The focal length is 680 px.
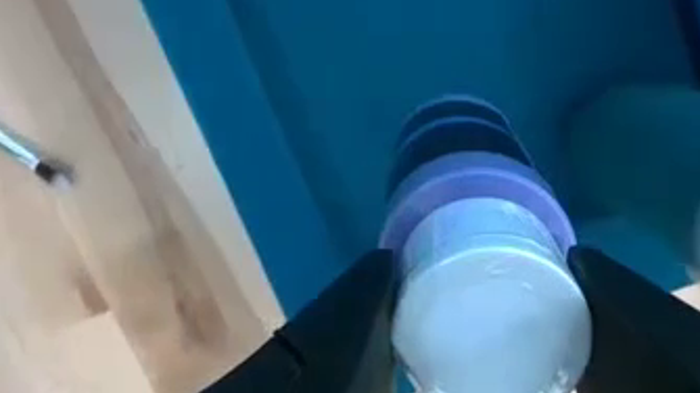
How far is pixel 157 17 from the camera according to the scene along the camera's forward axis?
213 millimetres

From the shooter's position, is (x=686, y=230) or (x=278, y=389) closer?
(x=278, y=389)

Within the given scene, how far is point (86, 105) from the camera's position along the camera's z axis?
289mm

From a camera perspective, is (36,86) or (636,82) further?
(36,86)

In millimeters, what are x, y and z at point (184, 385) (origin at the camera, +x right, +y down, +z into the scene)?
(-71, 83, 314)

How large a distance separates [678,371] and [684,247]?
0.105m

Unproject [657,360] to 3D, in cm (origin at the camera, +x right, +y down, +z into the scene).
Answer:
(3.2, 1.7, 6.8)

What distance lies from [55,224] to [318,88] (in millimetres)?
125

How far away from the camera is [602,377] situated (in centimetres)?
8.5

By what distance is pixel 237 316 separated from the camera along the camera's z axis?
0.304 metres

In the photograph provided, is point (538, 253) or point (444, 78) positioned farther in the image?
point (444, 78)

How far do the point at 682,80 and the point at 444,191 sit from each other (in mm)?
192

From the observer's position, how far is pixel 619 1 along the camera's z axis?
0.845ft

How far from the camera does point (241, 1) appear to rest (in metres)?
0.274

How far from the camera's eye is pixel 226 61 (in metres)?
0.260

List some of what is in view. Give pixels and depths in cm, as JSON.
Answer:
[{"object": "blue bottle", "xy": [485, 299], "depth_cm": 9.2}]

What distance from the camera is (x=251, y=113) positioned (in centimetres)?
26.6

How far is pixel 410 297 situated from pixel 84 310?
0.819 feet
